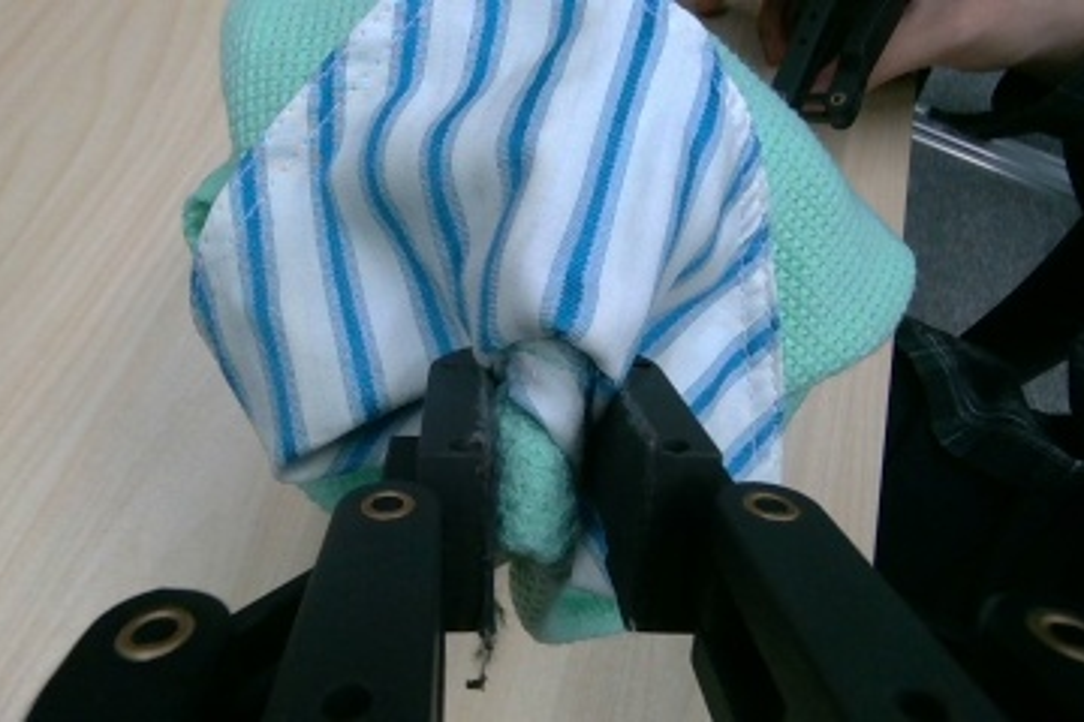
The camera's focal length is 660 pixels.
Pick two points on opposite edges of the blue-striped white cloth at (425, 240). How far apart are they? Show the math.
Real size ≈ 8.9 cm
Edges: (200, 240), (769, 240)
Size in pixels = 769 - 200 = 569 px
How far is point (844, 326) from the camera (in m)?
0.115
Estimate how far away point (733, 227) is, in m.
0.101
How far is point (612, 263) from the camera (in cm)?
8.4
